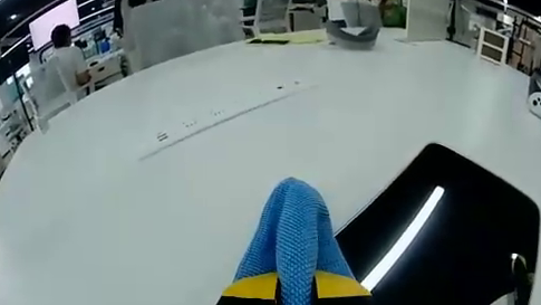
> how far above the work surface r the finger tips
The tips are 0.019 metres up.
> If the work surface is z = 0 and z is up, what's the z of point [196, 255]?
It's 0.000 metres up.
